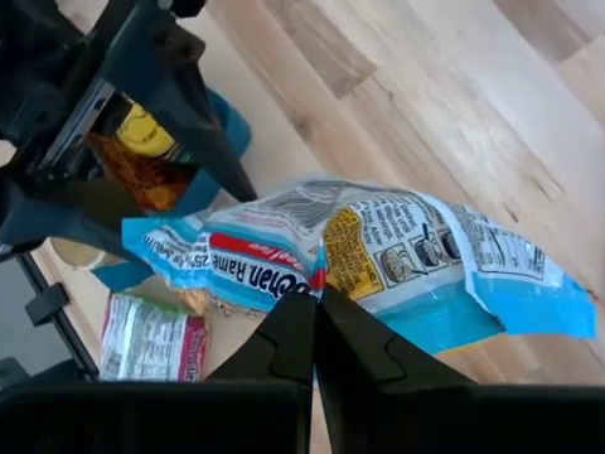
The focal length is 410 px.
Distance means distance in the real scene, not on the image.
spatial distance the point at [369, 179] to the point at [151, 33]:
22.7 cm.
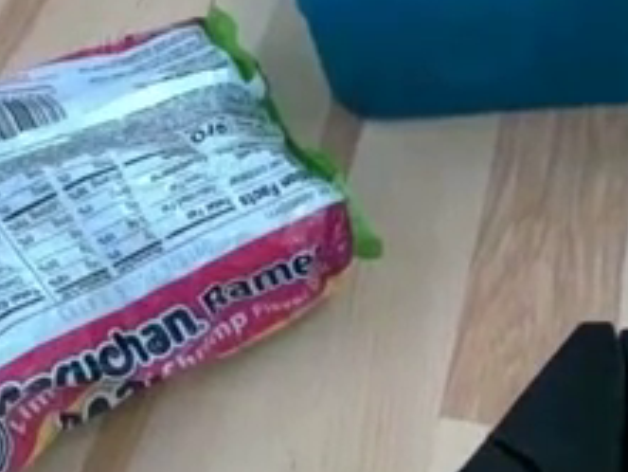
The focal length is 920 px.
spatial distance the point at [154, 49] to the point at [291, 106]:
4.7 cm.
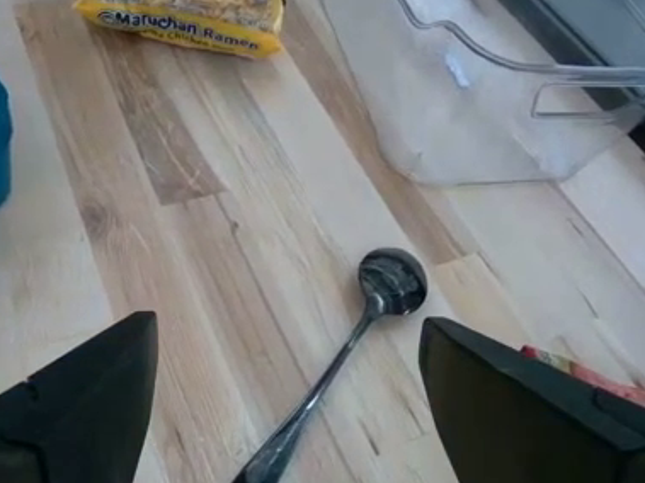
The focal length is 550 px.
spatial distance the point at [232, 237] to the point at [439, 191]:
14.3 cm.
